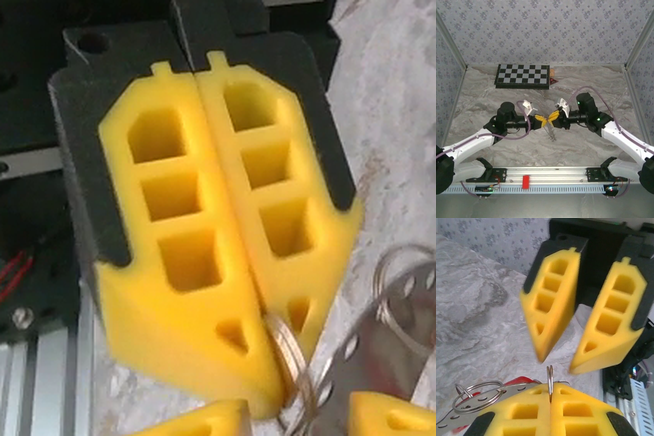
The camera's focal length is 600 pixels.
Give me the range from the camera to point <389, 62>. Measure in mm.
It's roughly 474 mm from the lens.
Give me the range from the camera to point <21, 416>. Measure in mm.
It's roughly 391 mm from the lens.
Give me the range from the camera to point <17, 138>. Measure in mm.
It's roughly 145 mm from the lens.
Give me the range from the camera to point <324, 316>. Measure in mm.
It's roughly 107 mm from the lens.
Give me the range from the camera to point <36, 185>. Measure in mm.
It's roughly 452 mm from the lens.
